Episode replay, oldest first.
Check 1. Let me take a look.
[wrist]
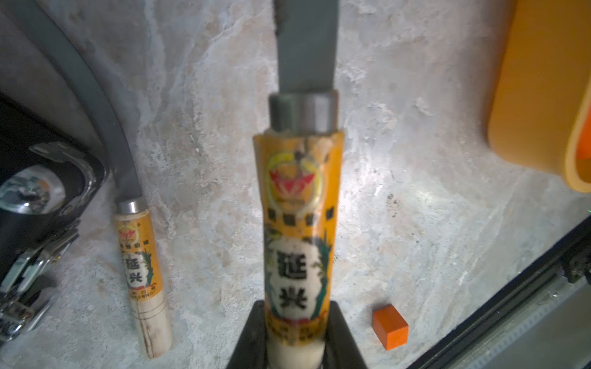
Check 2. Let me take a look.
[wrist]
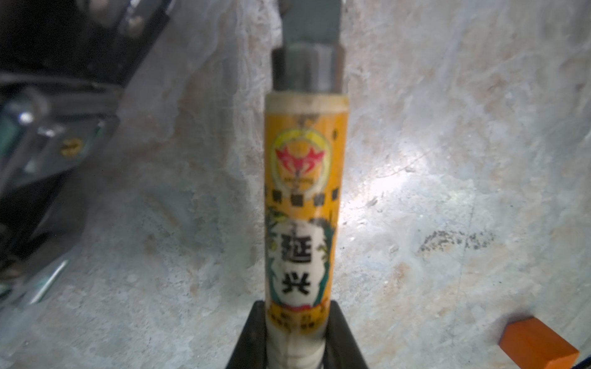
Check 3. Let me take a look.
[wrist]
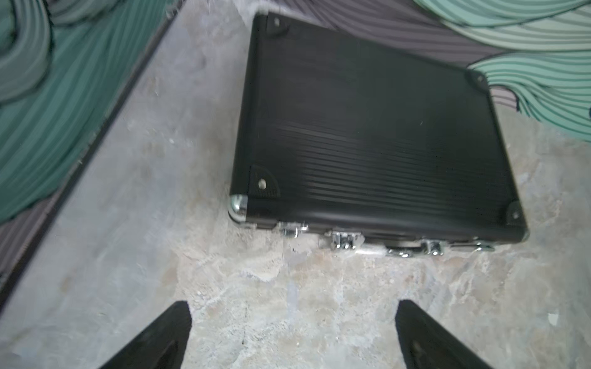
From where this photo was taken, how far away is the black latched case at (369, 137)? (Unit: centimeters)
20.4 cm
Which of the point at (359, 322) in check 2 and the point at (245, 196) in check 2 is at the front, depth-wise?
The point at (245, 196) in check 2
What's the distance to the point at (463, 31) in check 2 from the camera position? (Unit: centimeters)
9.7 cm
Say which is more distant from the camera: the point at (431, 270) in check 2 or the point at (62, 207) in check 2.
The point at (431, 270) in check 2
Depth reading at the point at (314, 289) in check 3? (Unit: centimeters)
21.0 cm
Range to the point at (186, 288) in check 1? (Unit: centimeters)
18.8 cm
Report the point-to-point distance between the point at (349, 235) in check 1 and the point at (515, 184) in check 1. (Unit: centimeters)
22.2 cm
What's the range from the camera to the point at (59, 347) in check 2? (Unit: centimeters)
11.7 cm
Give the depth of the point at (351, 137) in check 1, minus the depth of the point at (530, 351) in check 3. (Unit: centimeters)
-5.7 cm
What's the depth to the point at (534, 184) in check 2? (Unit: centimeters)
13.6 cm
